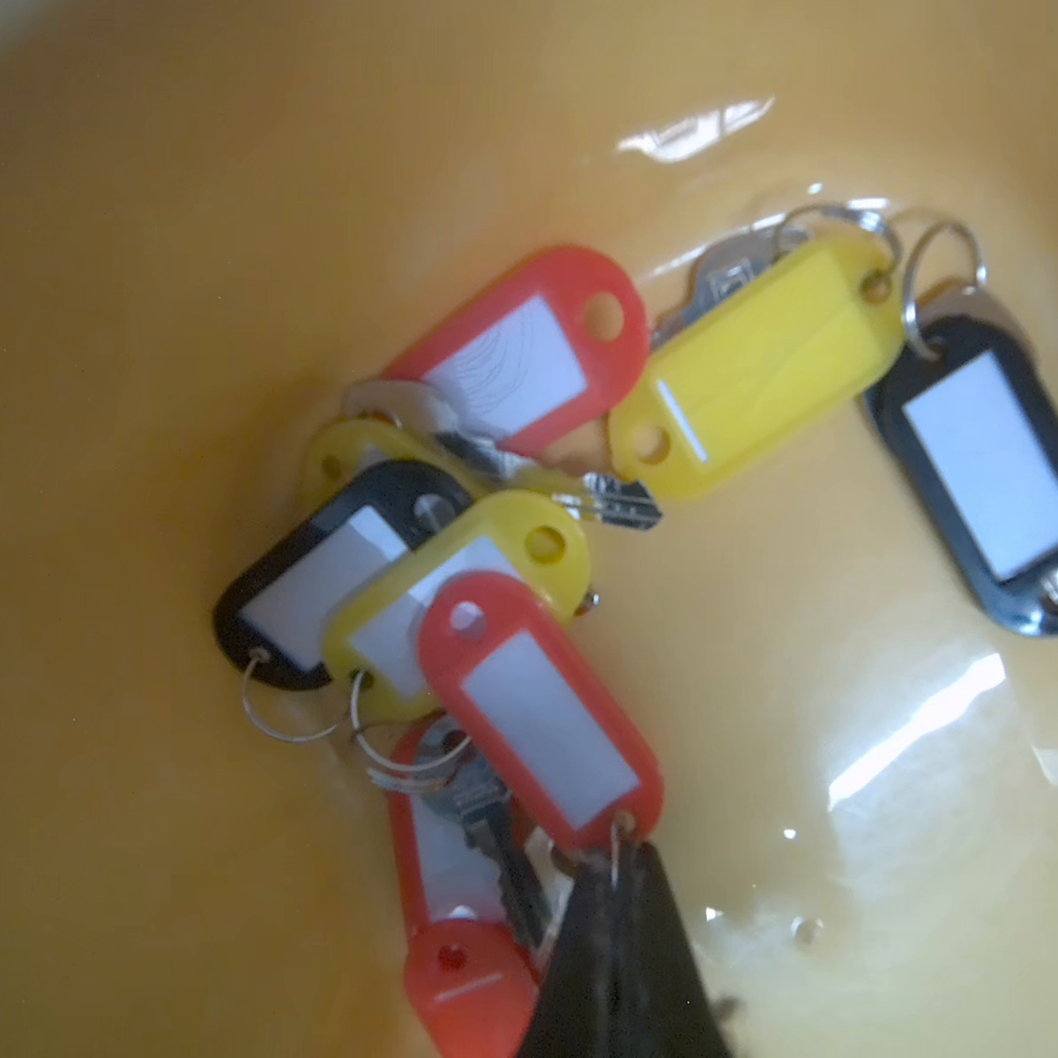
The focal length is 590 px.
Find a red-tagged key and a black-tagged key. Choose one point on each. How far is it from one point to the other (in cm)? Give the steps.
Red-tagged key: pixel (508, 674), depth ≈ 8.6 cm
Black-tagged key: pixel (384, 516), depth ≈ 8.7 cm
Gap across the image ≈ 2.8 cm
Depth gap = 8.7 - 8.6 = 0.1 cm
Distance = sqrt(gap across the image^2 + depth gap^2) = sqrt(2.8^2 + 0.1^2) = 2.8 cm
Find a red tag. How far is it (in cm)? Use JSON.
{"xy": [473, 989], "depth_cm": 9.7}
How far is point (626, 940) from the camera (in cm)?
7.2
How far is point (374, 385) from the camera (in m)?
0.089
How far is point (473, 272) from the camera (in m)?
0.088
